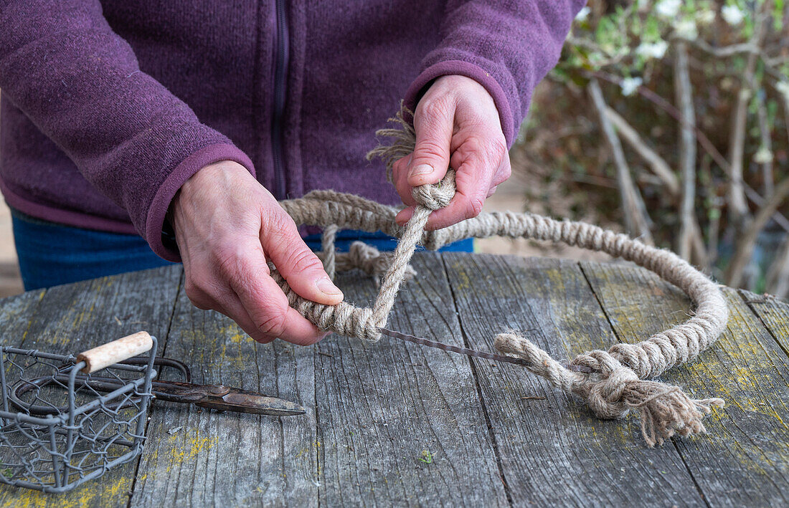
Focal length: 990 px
Is it the rusty garden scissors at column 163, row 392 or the blue jeans at column 121, row 251 that's farther from the camera? Reply in plain English.
I'd go with the blue jeans.
depth from camera for the rope knot at column 616, row 390
Answer in millimetres. No need to be exact. Reply in plain English.
Roughly 532 millimetres from the viewpoint.
the depth at point column 261, row 410, in millimetres? No need to be exact. Reply in plain English.
Point column 261, row 410 sits about 538 millimetres away.
Point column 368, row 322 — depth, in millimetres? No need to be exact. Reply in plain English.
Maybe 543 millimetres.
Quick check: how far is the rusty garden scissors at column 163, row 392 from the blue jeans at column 121, row 251, in millimetres? No need to be exact. Reply in plain English.
254 millimetres
